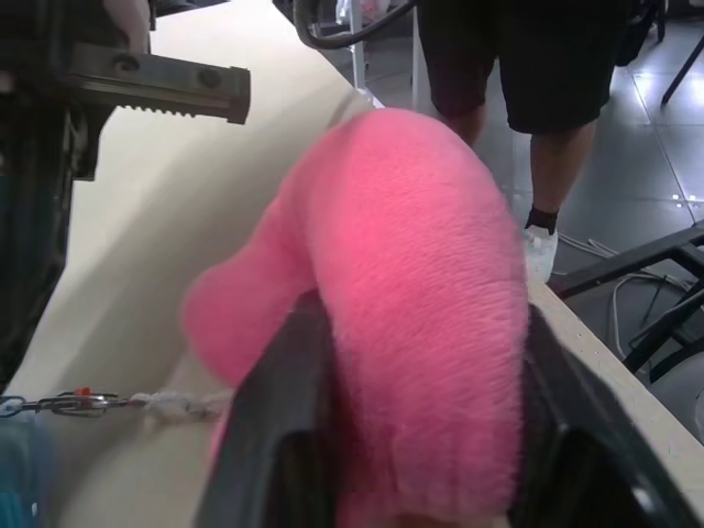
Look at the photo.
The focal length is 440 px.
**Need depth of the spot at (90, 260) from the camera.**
Roughly 18.5 centimeters.

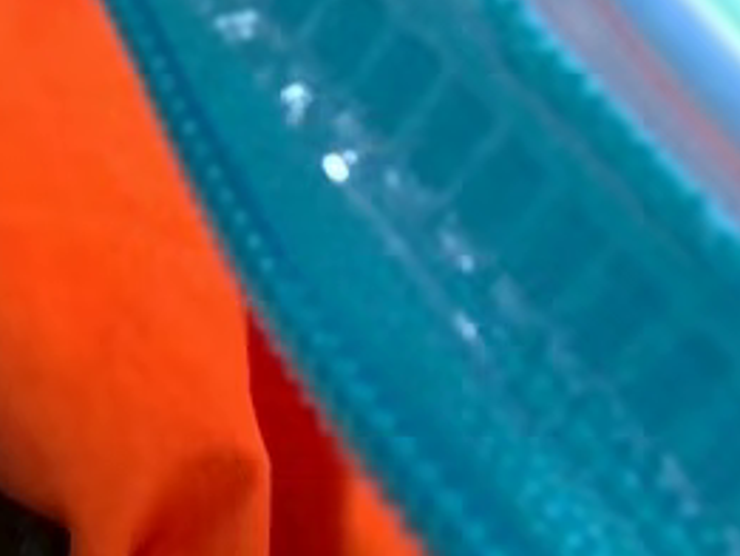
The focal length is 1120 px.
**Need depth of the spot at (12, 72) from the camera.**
Roughly 8.0 centimeters.

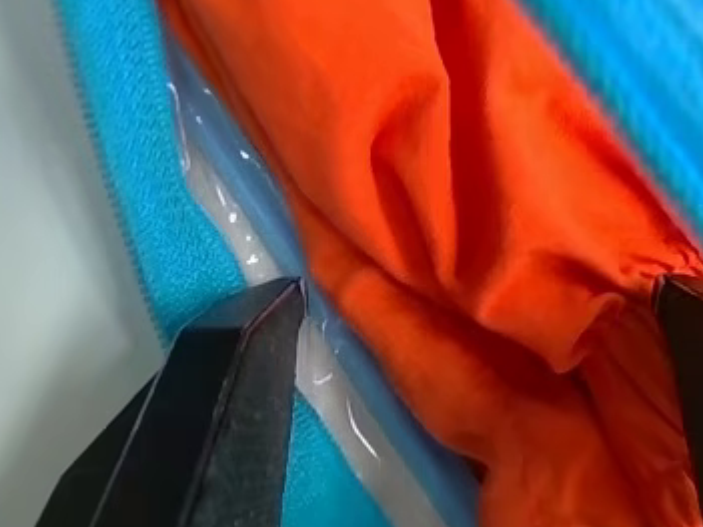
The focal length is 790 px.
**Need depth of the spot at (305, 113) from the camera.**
Roughly 8.7 centimeters.

